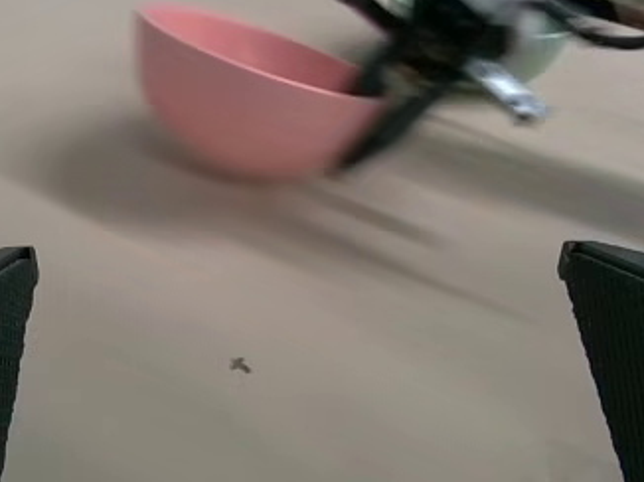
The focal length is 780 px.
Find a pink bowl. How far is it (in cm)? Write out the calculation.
Location: (240, 93)
Opposite edges: (137, 64), (356, 137)
Size in pixels = sqrt((356 - 137)^2 + (137 - 64)^2) = 231 px
Real size: about 11.1 cm
Distance = focal length * real size / size in pixels = 780 * 11.1 / 231 = 37.5 cm
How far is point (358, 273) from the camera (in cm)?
35.0
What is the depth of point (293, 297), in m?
0.333
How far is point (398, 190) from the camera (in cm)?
41.1
